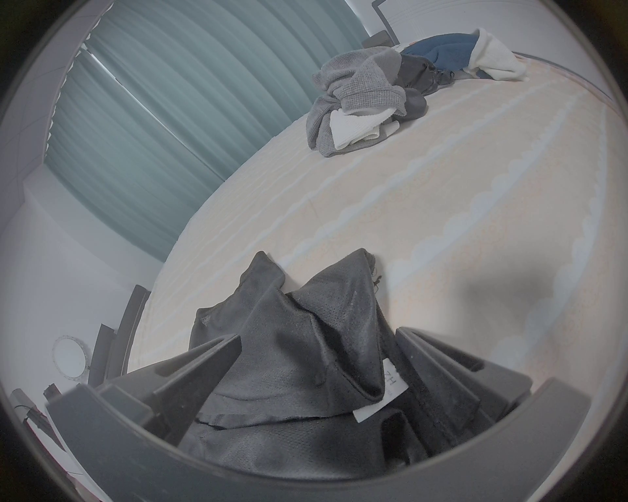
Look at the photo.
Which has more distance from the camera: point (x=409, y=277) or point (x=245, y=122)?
point (x=245, y=122)
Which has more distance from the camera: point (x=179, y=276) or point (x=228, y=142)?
point (x=228, y=142)
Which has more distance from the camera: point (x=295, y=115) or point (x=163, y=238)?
point (x=163, y=238)
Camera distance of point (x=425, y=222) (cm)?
10.9 cm
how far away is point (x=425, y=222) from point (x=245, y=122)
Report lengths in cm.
151.0 cm
